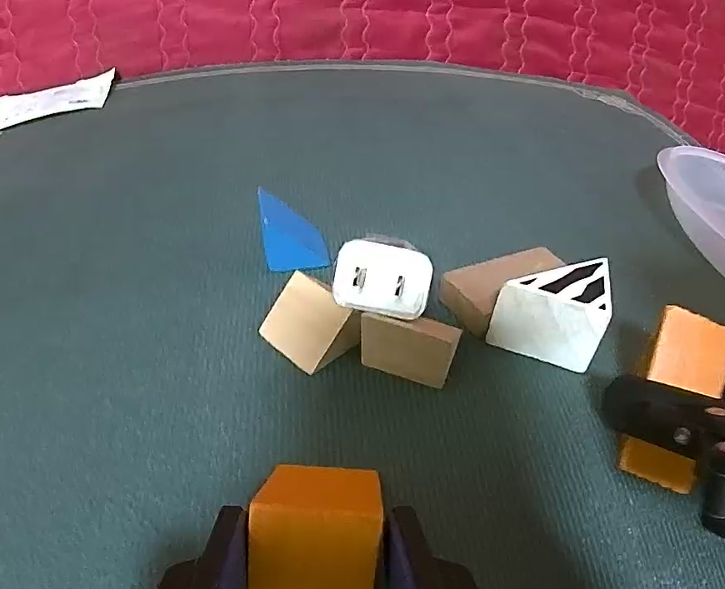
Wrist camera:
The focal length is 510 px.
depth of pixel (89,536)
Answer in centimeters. Around 11.7 centimeters.
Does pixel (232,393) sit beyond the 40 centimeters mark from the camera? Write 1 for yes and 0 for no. 0
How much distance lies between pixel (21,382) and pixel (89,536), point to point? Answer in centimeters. Around 7.6 centimeters.
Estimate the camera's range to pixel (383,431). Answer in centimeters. Around 15.6 centimeters.
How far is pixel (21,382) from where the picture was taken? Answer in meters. Around 0.160 meters.
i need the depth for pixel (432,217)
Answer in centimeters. Around 26.5 centimeters.
